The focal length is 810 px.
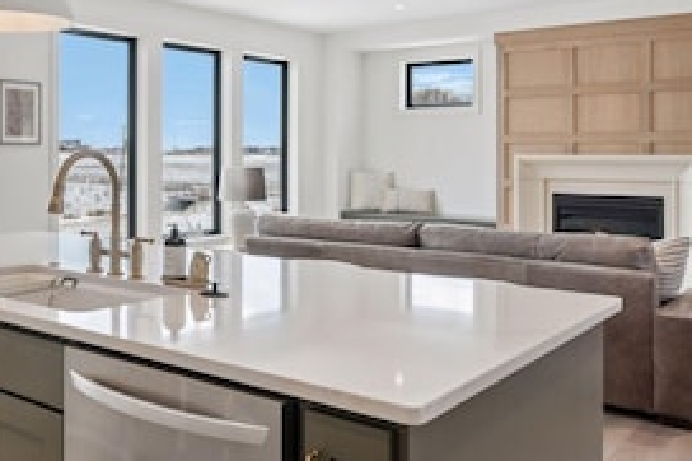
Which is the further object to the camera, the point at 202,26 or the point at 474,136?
the point at 474,136

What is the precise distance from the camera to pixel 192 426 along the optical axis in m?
1.52

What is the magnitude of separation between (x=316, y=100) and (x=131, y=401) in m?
7.56

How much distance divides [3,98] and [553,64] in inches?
190

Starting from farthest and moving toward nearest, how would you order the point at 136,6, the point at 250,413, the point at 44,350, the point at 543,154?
1. the point at 543,154
2. the point at 136,6
3. the point at 44,350
4. the point at 250,413

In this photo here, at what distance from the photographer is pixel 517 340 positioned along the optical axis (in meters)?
1.80

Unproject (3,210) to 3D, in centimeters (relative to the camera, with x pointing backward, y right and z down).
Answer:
(-550, -247, -13)

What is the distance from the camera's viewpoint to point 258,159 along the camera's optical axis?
8.39m

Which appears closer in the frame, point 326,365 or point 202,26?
point 326,365

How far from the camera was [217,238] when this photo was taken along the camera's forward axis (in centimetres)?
783

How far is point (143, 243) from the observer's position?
8.13ft

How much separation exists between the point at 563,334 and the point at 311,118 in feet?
23.4

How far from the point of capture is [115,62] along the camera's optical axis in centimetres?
652

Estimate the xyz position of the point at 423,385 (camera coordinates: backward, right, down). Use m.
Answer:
(-1.43, 0.12, 0.25)

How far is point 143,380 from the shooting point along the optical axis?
5.31ft

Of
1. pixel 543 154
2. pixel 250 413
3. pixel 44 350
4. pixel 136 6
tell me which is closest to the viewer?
pixel 250 413

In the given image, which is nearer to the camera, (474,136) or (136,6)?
(136,6)

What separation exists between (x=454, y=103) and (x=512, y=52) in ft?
3.59

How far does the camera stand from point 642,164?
735 cm

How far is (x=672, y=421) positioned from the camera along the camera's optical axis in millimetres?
4171

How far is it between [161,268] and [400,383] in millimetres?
1176

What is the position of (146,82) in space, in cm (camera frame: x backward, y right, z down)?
(-659, -169, -125)

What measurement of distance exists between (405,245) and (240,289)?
226 centimetres
